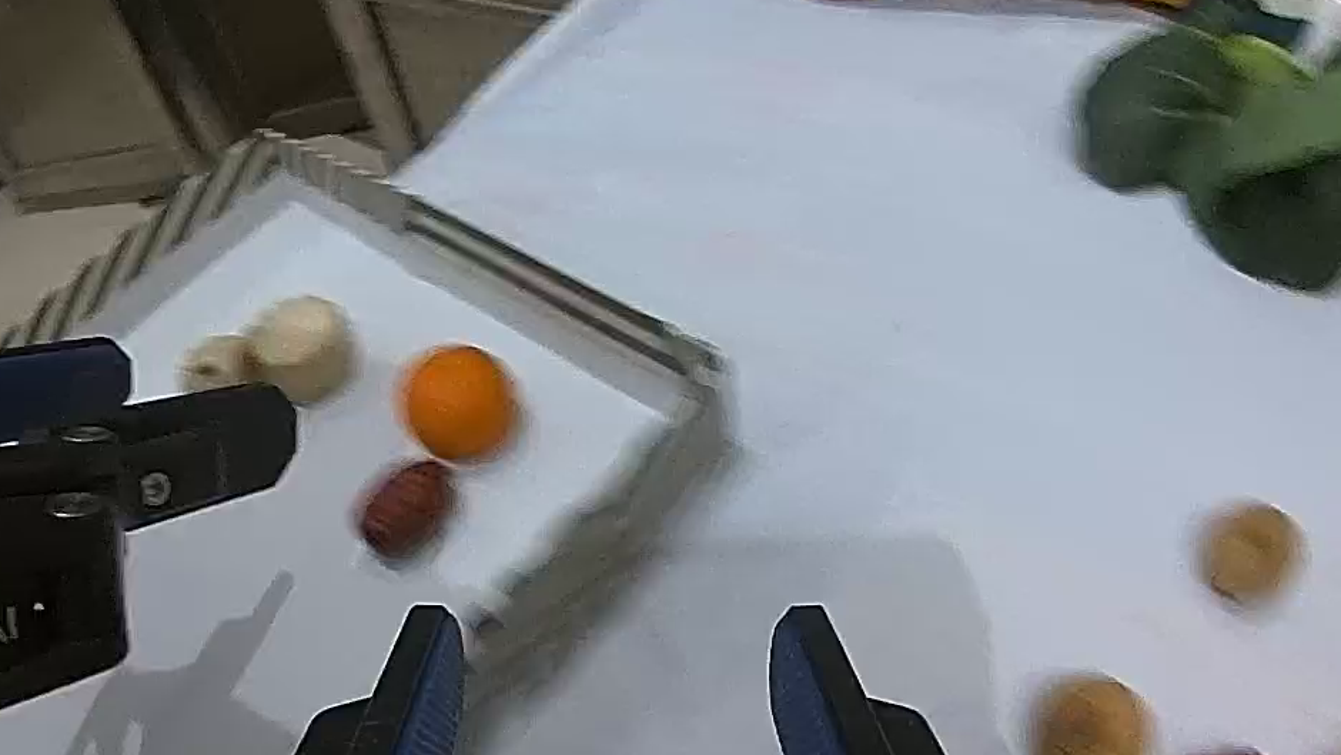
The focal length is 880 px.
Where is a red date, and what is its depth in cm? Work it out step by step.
Pixel: (407, 507)
Edges: (364, 544), (451, 475)
Size in the image = √((451 - 364)² + (544 - 475)²) = 111 px
Real size ≈ 2.9 cm
Depth = focal length × real size / size in the image = 880 × 2.9 / 111 = 23.0 cm
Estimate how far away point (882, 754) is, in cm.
8.5
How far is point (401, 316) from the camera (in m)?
0.29
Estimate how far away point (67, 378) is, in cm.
15.9
